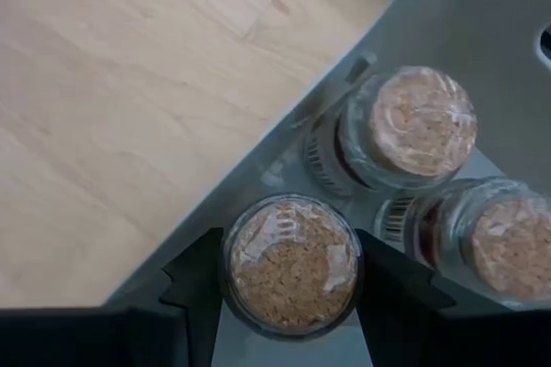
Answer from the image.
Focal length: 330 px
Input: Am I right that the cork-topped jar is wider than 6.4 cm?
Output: Nope.
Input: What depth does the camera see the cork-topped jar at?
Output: 8.1 cm.
